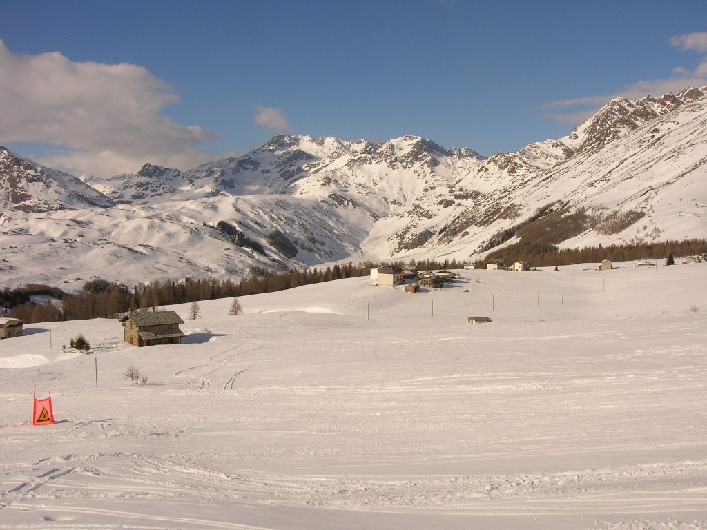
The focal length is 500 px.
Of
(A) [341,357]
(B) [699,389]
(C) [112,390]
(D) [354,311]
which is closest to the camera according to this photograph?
(B) [699,389]

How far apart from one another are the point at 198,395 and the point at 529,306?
60358 mm

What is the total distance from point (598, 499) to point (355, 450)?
6853mm

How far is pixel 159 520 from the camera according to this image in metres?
9.10

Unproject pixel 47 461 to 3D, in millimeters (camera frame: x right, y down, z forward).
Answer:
(-8154, 5231, 13398)

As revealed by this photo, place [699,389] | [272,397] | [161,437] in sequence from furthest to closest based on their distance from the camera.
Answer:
[272,397] → [699,389] → [161,437]

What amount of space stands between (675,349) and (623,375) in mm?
8656

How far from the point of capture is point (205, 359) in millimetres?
42688

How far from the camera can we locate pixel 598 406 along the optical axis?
1848 centimetres

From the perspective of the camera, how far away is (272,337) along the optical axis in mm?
53531

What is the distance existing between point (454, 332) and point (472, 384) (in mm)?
23672

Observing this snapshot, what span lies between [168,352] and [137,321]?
10984 millimetres

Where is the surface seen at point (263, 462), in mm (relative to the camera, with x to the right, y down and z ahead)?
(-2436, 5347, 13602)

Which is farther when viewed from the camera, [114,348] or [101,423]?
[114,348]

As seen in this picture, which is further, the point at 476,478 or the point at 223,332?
the point at 223,332

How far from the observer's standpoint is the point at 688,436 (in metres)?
13.7

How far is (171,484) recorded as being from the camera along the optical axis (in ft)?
37.9

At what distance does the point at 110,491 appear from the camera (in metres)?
11.0

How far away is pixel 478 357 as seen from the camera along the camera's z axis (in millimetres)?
33969

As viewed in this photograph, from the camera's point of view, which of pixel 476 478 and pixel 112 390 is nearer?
pixel 476 478

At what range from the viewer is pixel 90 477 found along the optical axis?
12.1 m

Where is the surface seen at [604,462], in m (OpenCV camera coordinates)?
(6.04, 4.74, 12.10)

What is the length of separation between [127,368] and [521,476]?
118ft
